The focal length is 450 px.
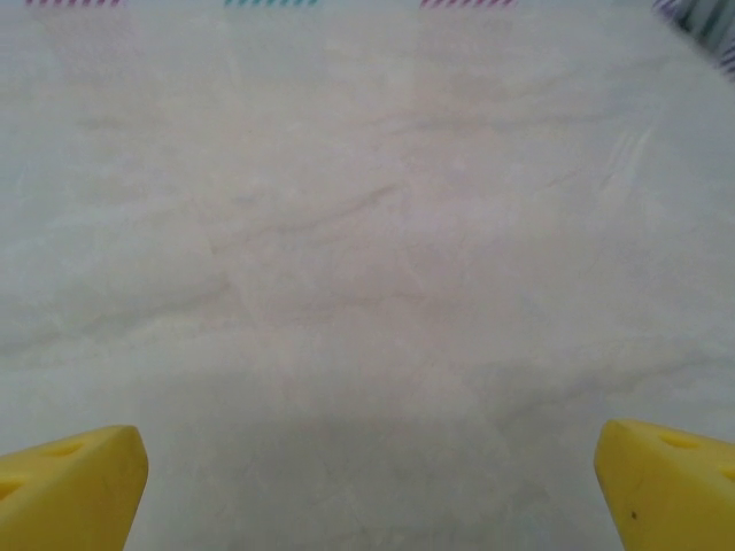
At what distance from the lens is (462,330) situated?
6.93 inches

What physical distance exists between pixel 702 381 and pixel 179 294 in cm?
20.3

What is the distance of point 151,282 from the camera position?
0.190 meters

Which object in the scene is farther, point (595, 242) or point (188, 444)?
point (595, 242)

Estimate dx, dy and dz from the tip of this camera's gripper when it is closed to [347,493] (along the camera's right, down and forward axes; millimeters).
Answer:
(-6, 31, 45)

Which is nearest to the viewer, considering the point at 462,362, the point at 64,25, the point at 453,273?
the point at 462,362

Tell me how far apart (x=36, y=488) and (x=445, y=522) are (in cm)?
10.6

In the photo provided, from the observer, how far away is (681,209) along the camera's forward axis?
222 mm

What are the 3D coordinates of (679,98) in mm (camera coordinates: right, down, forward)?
(207, -117, 292)

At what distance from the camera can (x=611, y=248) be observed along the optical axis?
0.205 metres

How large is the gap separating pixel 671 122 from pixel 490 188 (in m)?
0.139

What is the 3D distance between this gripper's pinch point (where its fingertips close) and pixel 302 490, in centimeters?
5.8

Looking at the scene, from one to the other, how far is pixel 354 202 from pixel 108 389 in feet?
0.434

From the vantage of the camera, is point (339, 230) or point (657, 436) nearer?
point (657, 436)

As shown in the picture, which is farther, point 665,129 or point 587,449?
point 665,129

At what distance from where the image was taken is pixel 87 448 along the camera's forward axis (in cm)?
8.0

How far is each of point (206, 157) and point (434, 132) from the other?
0.130 meters

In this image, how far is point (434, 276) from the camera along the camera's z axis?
19.3 cm

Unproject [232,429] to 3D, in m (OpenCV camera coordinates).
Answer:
(-0.043, 0.051, 0.150)

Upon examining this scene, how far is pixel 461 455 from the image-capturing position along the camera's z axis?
14.5 cm

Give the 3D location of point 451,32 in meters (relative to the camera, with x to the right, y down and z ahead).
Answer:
(0.071, -0.194, 0.355)

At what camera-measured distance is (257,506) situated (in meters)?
0.135

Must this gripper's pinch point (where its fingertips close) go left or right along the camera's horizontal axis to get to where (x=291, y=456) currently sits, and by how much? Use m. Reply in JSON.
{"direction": "left", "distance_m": 0.024}

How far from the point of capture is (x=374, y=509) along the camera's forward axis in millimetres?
135

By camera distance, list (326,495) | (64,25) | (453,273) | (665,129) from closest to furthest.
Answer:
(326,495)
(453,273)
(665,129)
(64,25)

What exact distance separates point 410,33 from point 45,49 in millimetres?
274

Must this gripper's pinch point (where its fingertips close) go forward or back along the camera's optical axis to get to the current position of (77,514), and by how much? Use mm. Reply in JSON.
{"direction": "back", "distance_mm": 18}
